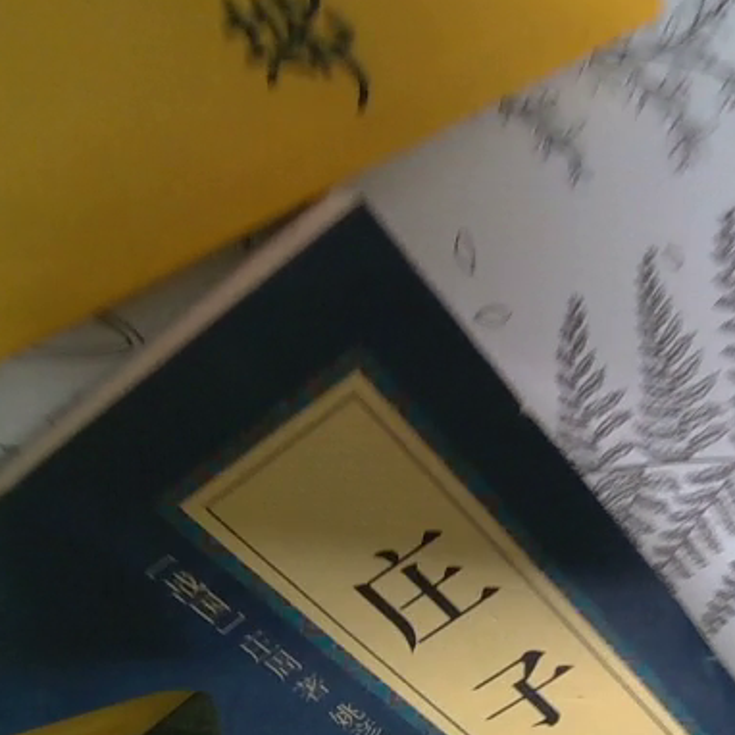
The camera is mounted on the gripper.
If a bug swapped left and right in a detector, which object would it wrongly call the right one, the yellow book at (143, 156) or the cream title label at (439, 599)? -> the yellow book
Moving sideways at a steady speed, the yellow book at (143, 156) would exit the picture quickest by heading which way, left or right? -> left
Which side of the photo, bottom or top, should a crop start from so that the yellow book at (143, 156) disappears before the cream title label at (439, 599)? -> top
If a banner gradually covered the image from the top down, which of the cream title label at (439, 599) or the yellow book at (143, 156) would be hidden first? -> the yellow book
